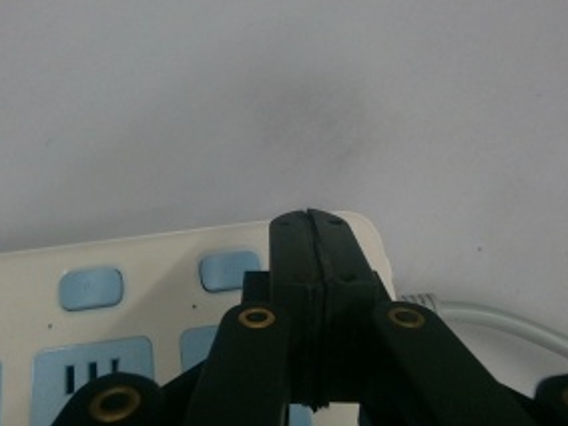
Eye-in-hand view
Operator: Estimate the distance from the camera to the point at x=19, y=83. I need it in cm. Tell me briefly.
Robot: I'd say 18.5 cm.
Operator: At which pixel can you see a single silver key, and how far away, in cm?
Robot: This photo doesn't show any single silver key.
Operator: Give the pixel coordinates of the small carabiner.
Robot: This image doesn't seem to have a small carabiner in it.
